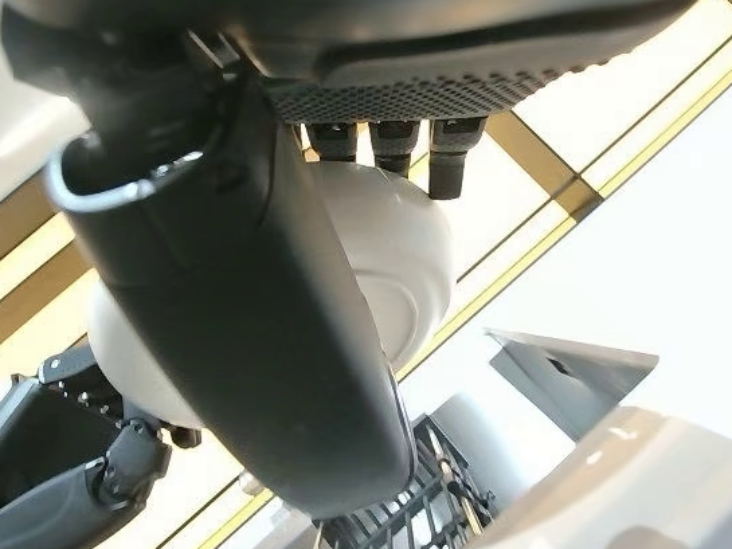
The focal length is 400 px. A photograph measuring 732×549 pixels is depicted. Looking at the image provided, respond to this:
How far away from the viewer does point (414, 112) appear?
0.267ft

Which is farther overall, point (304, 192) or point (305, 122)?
point (305, 122)

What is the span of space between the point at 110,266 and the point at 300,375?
0.106 feet

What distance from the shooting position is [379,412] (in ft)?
0.267

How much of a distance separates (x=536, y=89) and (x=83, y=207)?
0.067 meters

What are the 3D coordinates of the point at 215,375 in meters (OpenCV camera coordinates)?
(-0.023, 0.016, 0.063)

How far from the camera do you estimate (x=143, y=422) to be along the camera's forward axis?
0.184 meters

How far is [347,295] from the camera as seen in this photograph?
0.225 feet

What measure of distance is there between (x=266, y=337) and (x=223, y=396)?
14mm

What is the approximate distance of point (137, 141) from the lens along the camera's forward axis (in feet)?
0.155

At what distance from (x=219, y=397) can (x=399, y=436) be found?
0.144 ft

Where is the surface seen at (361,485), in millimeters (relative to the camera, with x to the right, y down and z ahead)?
(-1, 48, 92)

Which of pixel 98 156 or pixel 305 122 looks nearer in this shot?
pixel 98 156

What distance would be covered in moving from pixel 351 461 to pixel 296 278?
4.8cm

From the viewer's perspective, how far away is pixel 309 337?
2.50 inches

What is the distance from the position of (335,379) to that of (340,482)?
1.30 inches

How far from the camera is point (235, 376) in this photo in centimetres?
6.4

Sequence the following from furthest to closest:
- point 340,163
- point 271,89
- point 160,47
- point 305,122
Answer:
1. point 340,163
2. point 305,122
3. point 271,89
4. point 160,47

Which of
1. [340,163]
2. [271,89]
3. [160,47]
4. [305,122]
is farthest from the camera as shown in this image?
[340,163]

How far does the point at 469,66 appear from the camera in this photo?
0.184ft

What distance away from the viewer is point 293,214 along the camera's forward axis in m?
0.055

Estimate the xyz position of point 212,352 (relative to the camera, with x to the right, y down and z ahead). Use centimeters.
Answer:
(-2.3, 1.2, 6.0)

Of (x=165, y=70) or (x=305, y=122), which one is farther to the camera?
(x=305, y=122)
